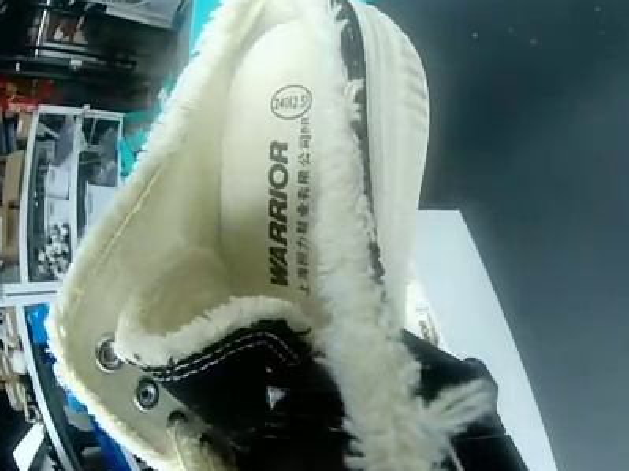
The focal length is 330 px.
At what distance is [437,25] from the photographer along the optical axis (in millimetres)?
334

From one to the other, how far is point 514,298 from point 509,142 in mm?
165

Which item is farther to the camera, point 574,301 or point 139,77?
point 139,77

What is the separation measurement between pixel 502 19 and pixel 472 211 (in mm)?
231

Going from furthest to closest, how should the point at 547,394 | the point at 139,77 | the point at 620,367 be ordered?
the point at 139,77 > the point at 547,394 > the point at 620,367

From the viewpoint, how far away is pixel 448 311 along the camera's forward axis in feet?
0.742

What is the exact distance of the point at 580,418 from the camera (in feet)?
0.768

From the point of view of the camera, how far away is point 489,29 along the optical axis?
28.7 centimetres

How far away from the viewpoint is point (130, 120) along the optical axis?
70.60 inches

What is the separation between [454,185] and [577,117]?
0.513ft

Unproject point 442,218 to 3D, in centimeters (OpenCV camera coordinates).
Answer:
(12.0, -1.6, 29.7)

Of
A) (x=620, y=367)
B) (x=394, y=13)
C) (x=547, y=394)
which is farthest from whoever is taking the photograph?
(x=394, y=13)

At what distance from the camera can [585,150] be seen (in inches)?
9.13

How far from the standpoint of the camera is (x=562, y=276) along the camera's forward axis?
0.849 ft

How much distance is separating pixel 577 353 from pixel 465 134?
27.0 centimetres

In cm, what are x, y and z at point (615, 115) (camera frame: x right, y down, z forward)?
(28.1, -11.2, 20.3)

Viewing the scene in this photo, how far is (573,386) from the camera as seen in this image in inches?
9.65

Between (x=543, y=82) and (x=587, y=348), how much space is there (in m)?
0.283

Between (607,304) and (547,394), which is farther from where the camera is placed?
(547,394)

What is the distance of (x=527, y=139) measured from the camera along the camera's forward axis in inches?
10.84

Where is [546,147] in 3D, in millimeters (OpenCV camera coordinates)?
(226, -86, 262)

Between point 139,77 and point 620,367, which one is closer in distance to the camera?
point 620,367

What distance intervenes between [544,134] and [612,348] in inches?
9.26
